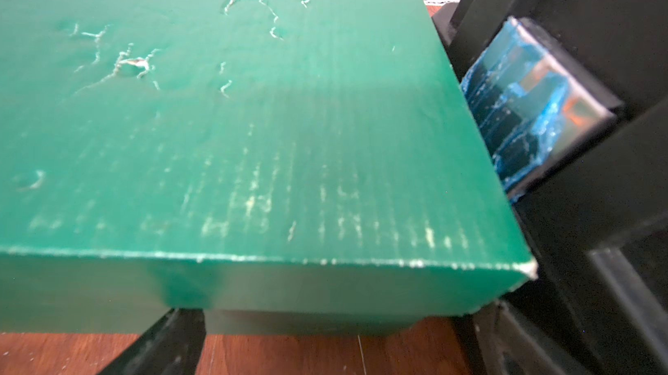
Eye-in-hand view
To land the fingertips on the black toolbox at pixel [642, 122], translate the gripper 2.9 inches to the right, 2.5 inches up and 0.1 inches forward.
